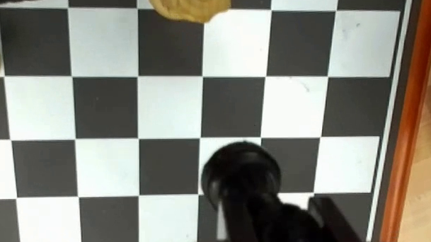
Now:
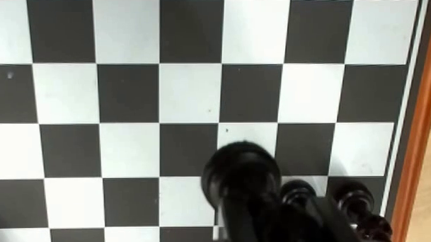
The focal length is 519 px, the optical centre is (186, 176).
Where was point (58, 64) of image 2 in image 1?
[41, 197]
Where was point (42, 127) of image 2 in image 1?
out of view
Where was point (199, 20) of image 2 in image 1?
[176, 158]
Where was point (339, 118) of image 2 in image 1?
hidden
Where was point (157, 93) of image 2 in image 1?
[137, 221]
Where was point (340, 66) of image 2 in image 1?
[309, 193]
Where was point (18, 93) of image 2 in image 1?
[2, 224]
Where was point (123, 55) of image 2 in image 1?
[104, 189]
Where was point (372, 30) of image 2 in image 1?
[338, 162]
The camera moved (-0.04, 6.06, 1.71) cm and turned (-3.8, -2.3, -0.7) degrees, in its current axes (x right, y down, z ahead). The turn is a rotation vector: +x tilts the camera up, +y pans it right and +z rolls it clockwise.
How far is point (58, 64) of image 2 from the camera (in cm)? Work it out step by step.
Match in image 1: (41, 197)
Lens distortion: small
Corrected for the turn = (41, 197) rotated by (3.8, 2.3, 0.7) degrees = (63, 161)
Shift in y = 161 − 64 = 97 px
Pixels from centre = 161 − 176 = -15 px
Depth = (focal length × move down − pixels from centre × move ahead) ÷ shift = (519 × 6.06 − (-15) × 1.71) ÷ 97 = (3145.14 − (-25.65)) ÷ 97 = 3170.79 ÷ 97 = 32.7 cm
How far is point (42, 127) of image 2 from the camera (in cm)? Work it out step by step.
Match in image 1: out of view, so can't triangulate
Estimated depth ≈ 34.1 cm
